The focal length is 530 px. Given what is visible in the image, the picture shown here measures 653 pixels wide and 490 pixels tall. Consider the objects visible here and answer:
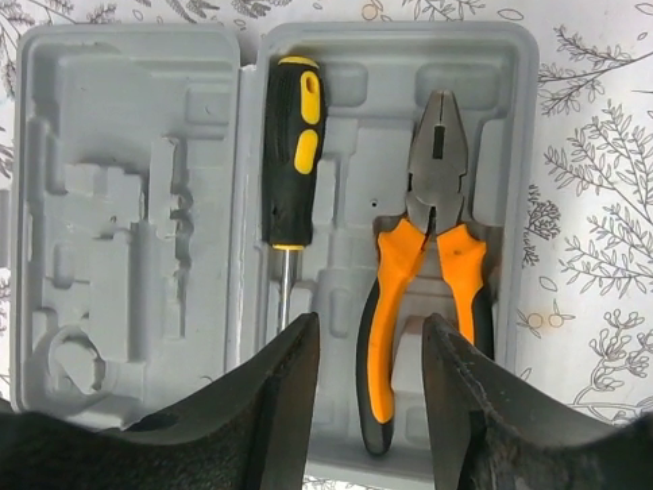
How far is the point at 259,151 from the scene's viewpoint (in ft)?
0.78

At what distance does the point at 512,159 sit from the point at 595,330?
3.35 inches

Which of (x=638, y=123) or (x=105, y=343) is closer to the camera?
(x=638, y=123)

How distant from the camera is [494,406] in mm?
79

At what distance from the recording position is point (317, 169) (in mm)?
237

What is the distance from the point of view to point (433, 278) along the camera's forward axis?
0.23 m

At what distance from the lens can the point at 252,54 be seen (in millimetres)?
263

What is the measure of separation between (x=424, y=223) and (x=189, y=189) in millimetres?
119

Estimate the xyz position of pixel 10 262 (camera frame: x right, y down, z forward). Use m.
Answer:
(-0.160, 0.009, 0.280)

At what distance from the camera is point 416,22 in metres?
0.22

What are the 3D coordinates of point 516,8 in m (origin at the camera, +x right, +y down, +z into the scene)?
(0.083, -0.104, 0.227)

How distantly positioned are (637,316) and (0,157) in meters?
0.34

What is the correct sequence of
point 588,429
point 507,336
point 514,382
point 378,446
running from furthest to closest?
point 378,446 > point 507,336 > point 514,382 > point 588,429

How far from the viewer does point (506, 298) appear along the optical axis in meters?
0.21

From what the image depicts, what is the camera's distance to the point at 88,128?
288 mm

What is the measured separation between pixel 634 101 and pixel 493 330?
0.11 m

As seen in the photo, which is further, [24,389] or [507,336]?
[24,389]

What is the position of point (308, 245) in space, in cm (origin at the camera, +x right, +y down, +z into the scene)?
(-0.8, 0.0, 24.1)

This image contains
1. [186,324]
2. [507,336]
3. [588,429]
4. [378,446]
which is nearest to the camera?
[588,429]

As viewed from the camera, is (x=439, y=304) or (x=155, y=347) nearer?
(x=439, y=304)

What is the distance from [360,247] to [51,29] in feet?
0.60

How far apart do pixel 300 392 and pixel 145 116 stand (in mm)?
209

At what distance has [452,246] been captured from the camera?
0.21 metres
